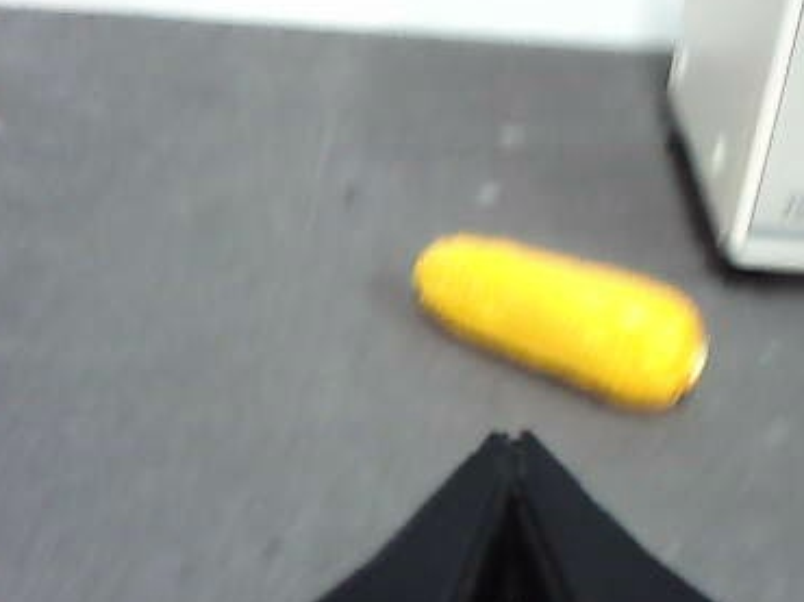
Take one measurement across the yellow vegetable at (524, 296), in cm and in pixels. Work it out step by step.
True span ≈ 13.5 cm
Edge pixels: (420, 253), (703, 370)
Apparent span = sqrt((703 - 420)^2 + (370 - 253)^2) = 306 px
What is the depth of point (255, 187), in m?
0.53
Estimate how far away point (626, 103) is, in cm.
67.7
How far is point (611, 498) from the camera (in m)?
0.35
